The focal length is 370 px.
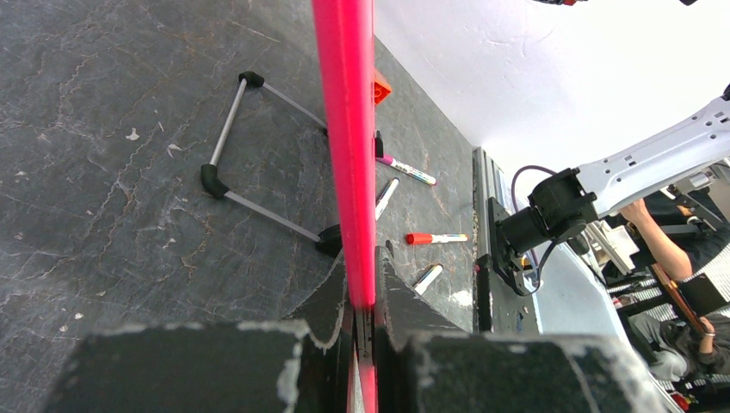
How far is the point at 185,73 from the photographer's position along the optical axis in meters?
0.297

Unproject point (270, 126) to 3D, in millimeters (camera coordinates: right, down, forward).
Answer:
(-92, -75, 341)

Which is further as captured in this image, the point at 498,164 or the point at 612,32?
the point at 498,164

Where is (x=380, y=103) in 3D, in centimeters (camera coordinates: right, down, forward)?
(1.3, -15.8, 56.2)

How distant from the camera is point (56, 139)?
0.659ft

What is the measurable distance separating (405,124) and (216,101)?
0.344 metres

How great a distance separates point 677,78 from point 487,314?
629mm

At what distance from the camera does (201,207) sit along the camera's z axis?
24.5 centimetres

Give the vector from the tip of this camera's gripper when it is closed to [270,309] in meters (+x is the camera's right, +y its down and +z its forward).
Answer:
(-0.063, 0.047, 0.093)

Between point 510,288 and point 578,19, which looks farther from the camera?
point 578,19

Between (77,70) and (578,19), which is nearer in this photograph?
(77,70)

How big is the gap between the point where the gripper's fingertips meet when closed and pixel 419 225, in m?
0.303

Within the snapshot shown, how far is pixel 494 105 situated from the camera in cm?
80.1

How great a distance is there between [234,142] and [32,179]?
0.440 ft

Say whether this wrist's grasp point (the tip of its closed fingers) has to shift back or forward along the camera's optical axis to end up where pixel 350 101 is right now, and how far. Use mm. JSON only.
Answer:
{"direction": "back", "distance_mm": 93}

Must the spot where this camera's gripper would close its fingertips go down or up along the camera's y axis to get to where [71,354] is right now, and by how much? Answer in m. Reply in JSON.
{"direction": "down", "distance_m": 0.045}

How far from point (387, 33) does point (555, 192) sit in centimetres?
45.8

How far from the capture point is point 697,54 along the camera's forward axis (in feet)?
2.192

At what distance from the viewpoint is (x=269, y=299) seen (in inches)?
9.65

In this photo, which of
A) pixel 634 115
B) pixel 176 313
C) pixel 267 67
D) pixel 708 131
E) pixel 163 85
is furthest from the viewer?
pixel 634 115

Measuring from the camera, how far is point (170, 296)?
0.201m

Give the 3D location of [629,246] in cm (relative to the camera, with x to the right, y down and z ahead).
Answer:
(107.0, 15.8, 153.1)

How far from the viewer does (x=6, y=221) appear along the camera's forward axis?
0.168 meters

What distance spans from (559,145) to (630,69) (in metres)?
0.192

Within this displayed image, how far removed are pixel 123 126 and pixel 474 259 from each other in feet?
1.394

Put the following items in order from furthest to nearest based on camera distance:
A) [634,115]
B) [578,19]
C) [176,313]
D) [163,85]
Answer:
[634,115] > [578,19] > [163,85] > [176,313]

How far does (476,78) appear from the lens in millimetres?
775
